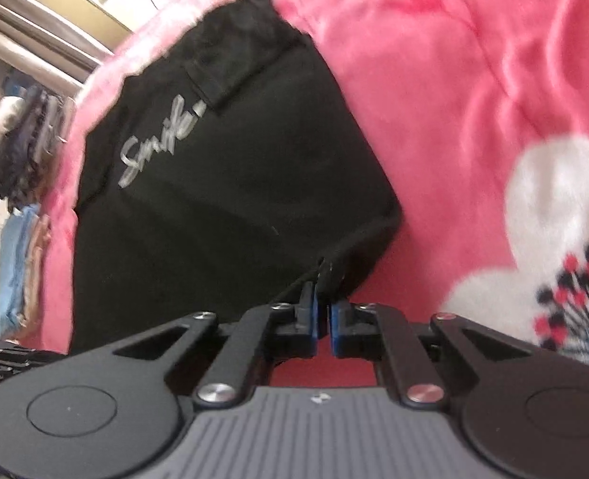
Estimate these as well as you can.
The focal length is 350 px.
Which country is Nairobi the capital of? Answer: Nairobi is the capital of Kenya.
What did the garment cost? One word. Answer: Unknown
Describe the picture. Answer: A gripper is at the edge of a black garment with the word "Smile" on it, lying on pink patterned bedding with folded cloth at the left.
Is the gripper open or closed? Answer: The gripper is closed.
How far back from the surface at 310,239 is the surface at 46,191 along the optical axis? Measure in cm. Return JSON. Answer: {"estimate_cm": 45.1}
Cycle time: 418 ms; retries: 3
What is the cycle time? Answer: The cycle time is 418 ms.
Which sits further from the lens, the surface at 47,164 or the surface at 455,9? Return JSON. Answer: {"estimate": "surface at 47,164"}
